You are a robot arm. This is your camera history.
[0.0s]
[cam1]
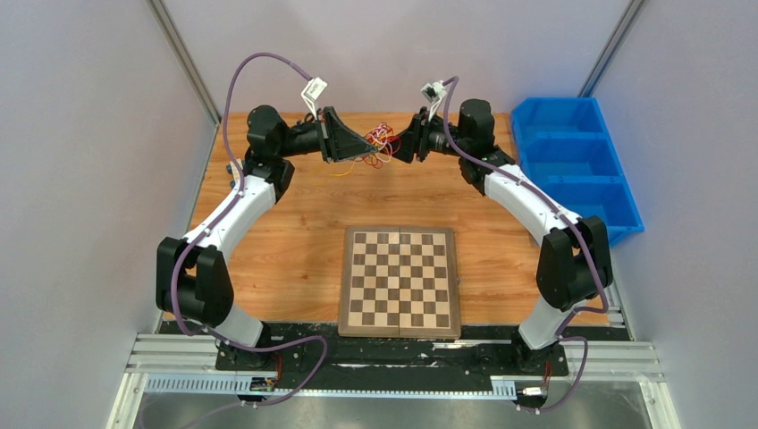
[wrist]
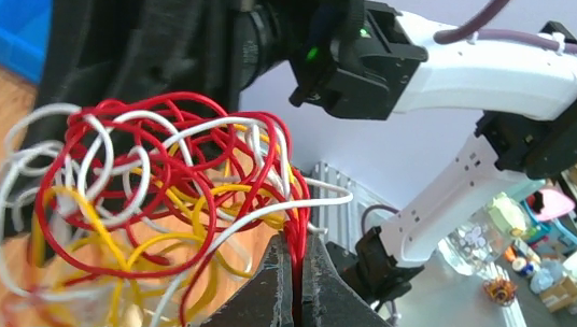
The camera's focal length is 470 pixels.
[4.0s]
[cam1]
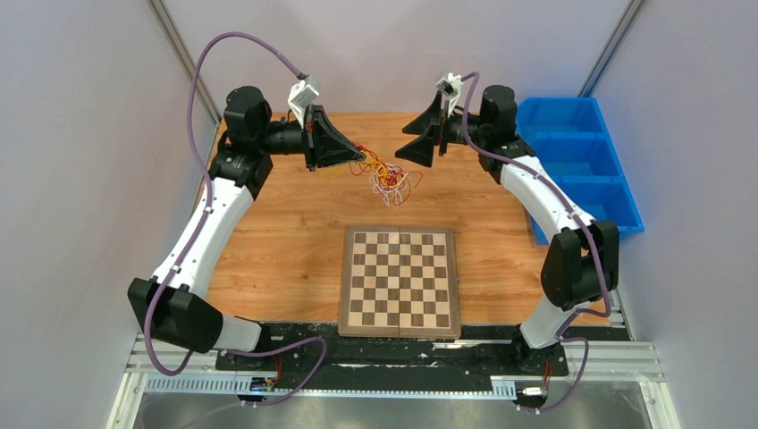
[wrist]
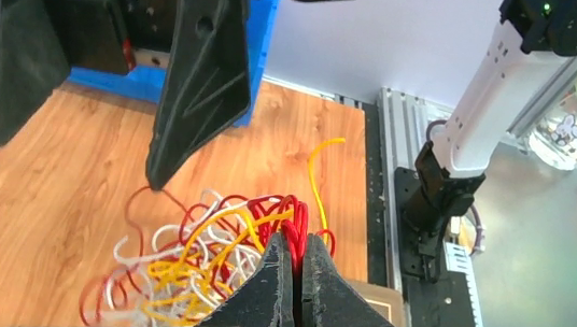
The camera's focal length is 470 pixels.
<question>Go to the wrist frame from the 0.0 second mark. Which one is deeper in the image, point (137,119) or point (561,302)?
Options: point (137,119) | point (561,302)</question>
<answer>point (561,302)</answer>
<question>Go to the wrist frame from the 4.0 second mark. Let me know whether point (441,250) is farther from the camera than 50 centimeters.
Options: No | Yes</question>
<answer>Yes</answer>
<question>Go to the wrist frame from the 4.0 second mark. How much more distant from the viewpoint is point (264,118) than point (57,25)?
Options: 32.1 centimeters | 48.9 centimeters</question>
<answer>48.9 centimeters</answer>
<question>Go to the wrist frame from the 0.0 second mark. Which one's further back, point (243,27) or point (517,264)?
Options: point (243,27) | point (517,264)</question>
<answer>point (517,264)</answer>
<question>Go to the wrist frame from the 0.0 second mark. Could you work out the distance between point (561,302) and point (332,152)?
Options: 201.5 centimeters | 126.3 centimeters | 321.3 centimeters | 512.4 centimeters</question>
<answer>321.3 centimeters</answer>
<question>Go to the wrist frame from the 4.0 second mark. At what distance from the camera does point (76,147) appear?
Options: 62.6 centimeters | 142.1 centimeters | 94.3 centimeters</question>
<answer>62.6 centimeters</answer>
